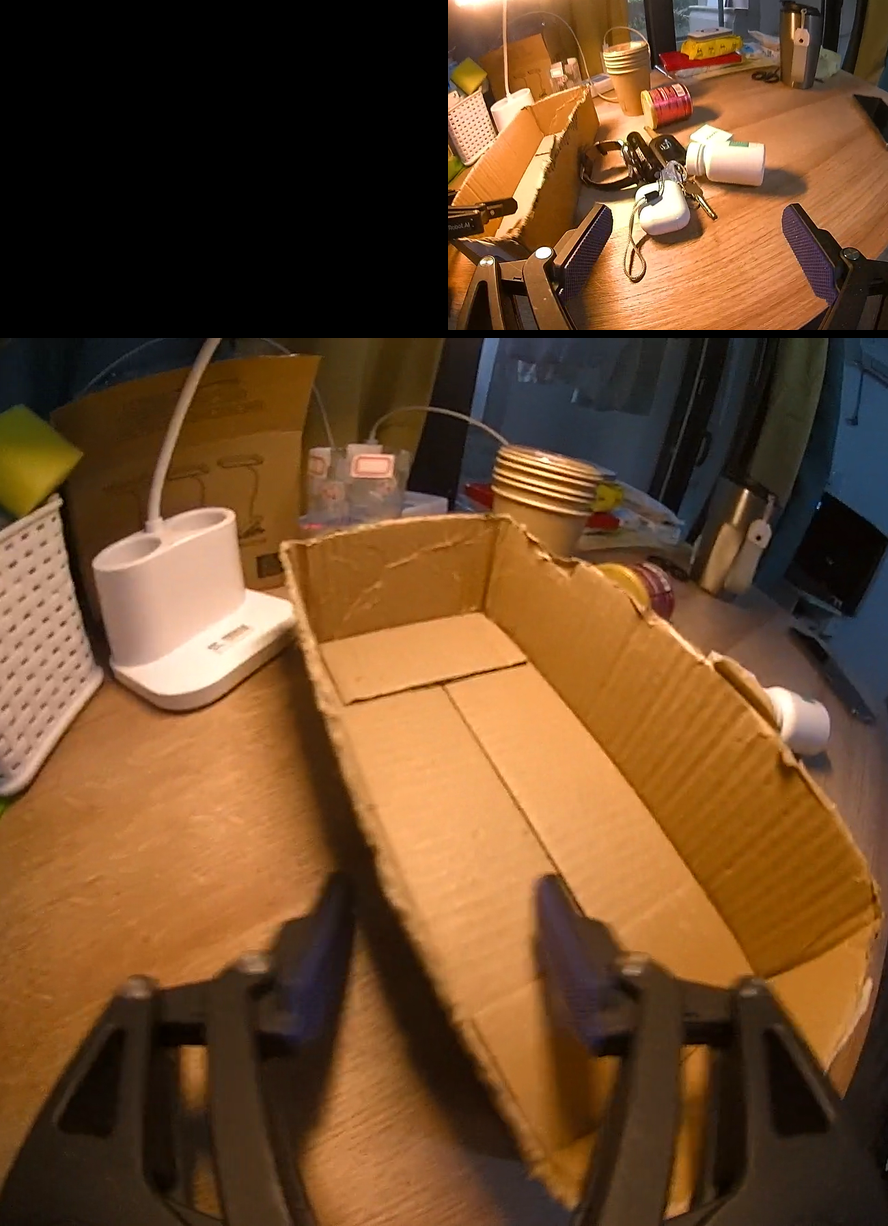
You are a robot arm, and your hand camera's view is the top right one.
1. Hey, how wide's the white pill bottle at pixel (730, 162), in cm? Reply in plain English.
The white pill bottle at pixel (730, 162): about 4.1 cm.
2. Distance, the red ribbon spool at pixel (669, 104) to the white earbud case at pixel (665, 208), in cm? Reply in plain English.
roughly 15.5 cm
3. Depth of the white earbud case at pixel (665, 208) from the viewer, in cm? Reply in plain English.
Estimated at 18.5 cm.
4. Which one is closer up, the car key fob at pixel (667, 147) or the white pill bottle at pixel (730, 162)? Reply in plain English.
That's the white pill bottle.
5. Please report the distance between the lens and the steel tumbler at pixel (799, 46). I need it in cm. Reply in plain English.
It's roughly 34.8 cm from the lens.
